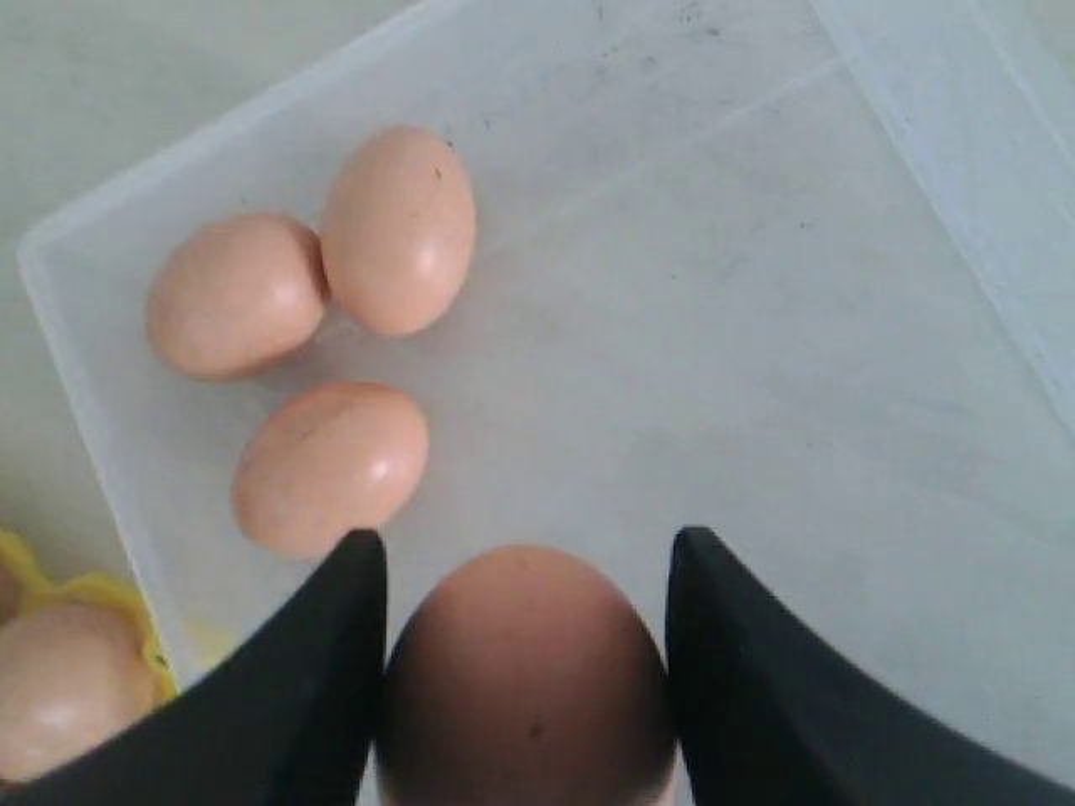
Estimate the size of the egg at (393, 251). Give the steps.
True size ≈ 5.6 cm
Edges: (374, 331), (424, 131)
Size in pixels = √((424 − 374)² + (331 − 131)²) = 206 px
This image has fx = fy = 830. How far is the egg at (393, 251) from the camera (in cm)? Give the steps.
Distance = focal length × true size ÷ size in pixels = 830 × 5.6 ÷ 206 = 22.6 cm
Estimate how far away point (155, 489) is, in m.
0.272
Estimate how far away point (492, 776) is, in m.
0.064
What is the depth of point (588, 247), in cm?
25.5
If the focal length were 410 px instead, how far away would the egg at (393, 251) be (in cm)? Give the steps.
Distance = focal length × true size ÷ size in pixels = 410 × 5.6 ÷ 206 = 11.1 cm
